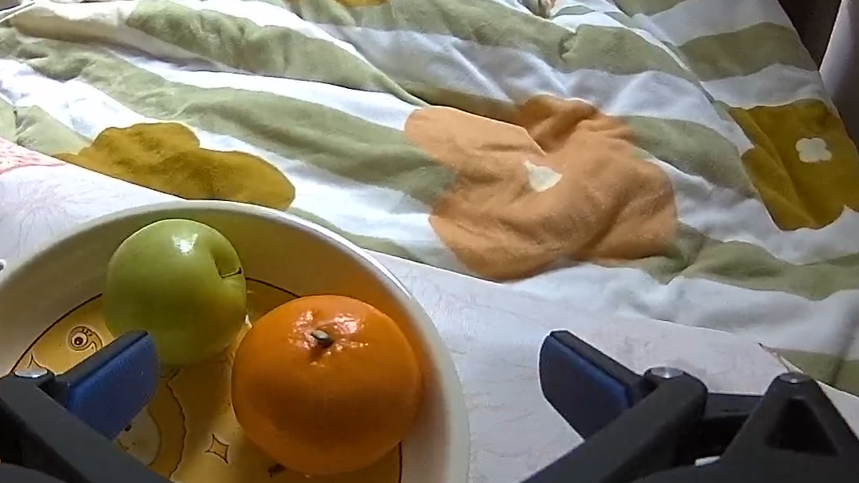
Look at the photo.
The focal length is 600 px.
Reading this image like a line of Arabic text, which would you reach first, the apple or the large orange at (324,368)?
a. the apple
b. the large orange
b
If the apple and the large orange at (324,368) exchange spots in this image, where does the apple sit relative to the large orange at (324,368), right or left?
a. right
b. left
a
